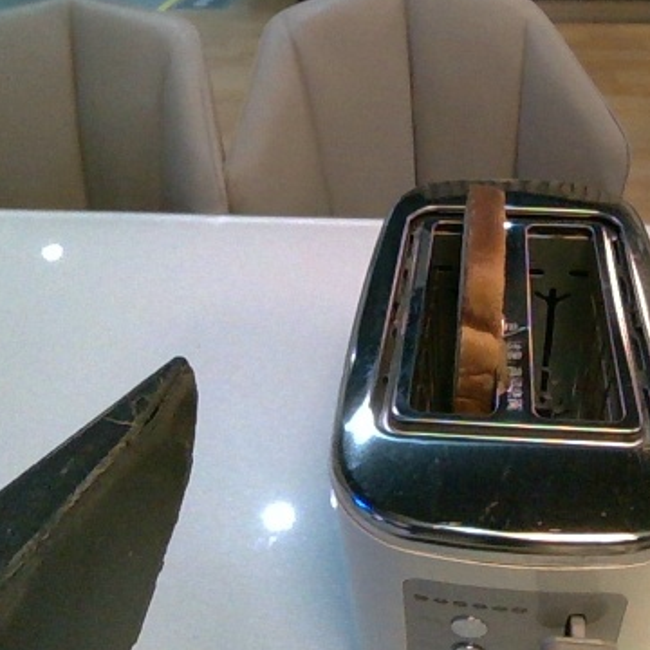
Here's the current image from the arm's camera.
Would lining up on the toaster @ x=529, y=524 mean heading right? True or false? true
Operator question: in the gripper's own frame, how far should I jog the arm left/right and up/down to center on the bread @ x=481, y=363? 1.3 centimetres right, 14.1 centimetres down
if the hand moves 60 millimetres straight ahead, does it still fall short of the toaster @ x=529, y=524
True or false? true
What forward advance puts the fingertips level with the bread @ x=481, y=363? ~16.9 centimetres
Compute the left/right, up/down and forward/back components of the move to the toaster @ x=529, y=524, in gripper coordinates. 2.7 centimetres right, 14.9 centimetres down, 9.2 centimetres forward
